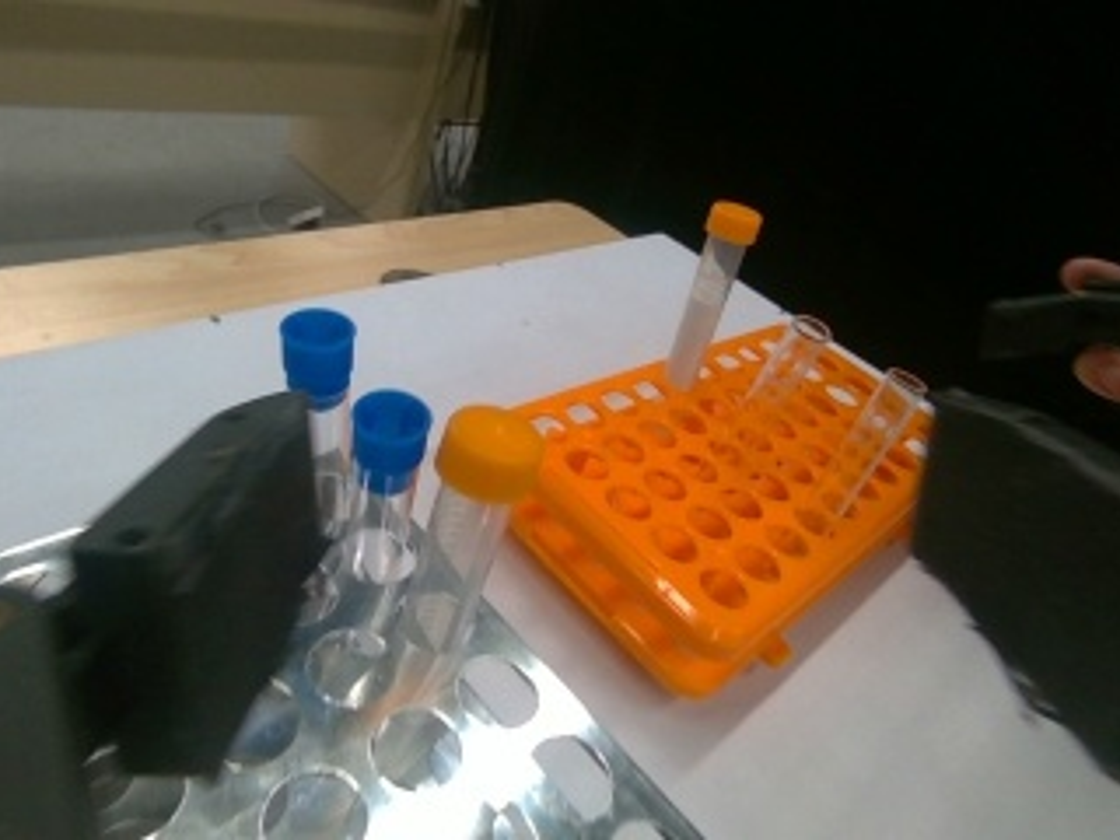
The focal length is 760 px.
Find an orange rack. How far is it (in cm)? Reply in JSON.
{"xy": [670, 519], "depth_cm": 27.5}
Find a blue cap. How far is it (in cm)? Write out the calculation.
Pixel: (320, 330)
Endpoints: (318, 309), (318, 407)
Size in the image = 407 - 309 = 98 px
Actual size: about 2.2 cm
Depth = focal length * actual size / size in the image = 760 * 2.2 / 98 = 17.1 cm
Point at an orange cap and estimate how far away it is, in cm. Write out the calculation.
Pixel: (491, 453)
Endpoints: (442, 438), (535, 469)
Size in the image = sqrt((535 - 442)^2 + (469 - 438)^2) = 98 px
Actual size: about 1.9 cm
Depth = focal length * actual size / size in the image = 760 * 1.9 / 98 = 14.7 cm
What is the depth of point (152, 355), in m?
0.337
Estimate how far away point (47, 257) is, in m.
1.483
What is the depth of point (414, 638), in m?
0.175
